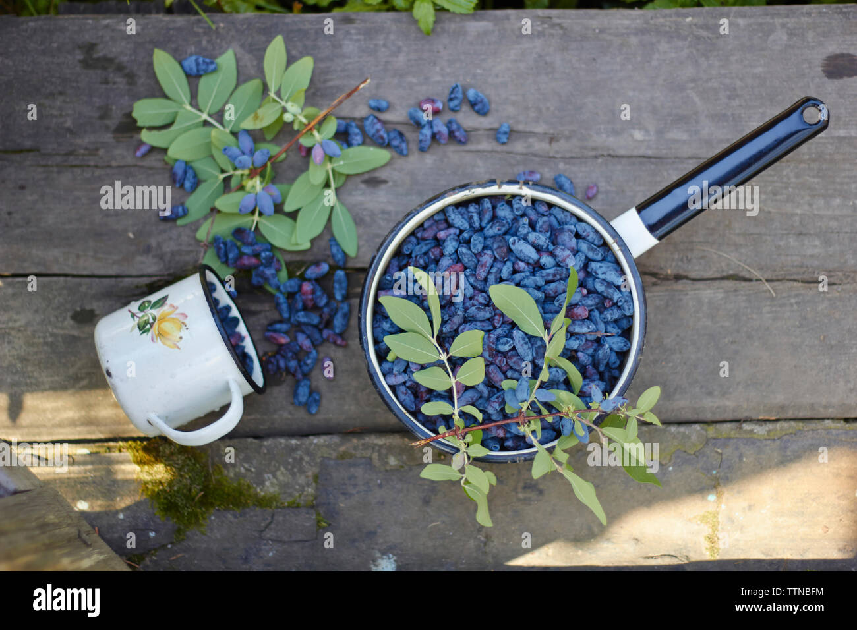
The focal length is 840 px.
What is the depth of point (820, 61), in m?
0.631
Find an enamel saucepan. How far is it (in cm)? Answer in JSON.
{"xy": [614, 234], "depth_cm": 52.5}
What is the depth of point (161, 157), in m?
0.622
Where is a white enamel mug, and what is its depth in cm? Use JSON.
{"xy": [177, 359], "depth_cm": 55.4}
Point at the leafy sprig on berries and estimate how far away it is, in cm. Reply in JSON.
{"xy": [516, 395], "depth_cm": 50.1}
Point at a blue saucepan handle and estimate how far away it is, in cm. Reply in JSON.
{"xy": [720, 176], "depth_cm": 51.7}
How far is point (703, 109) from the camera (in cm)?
62.9
